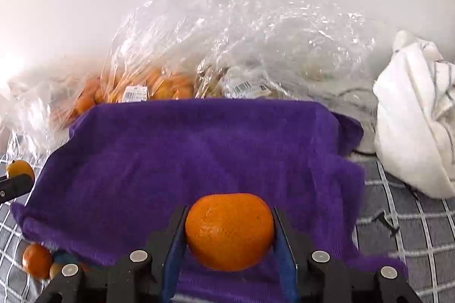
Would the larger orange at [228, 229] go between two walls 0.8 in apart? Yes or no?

no

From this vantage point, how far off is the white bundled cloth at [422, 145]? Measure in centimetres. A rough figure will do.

about 17 cm

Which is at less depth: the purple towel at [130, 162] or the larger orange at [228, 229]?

the larger orange

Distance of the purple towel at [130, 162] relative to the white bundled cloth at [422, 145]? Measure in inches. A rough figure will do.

about 13 in

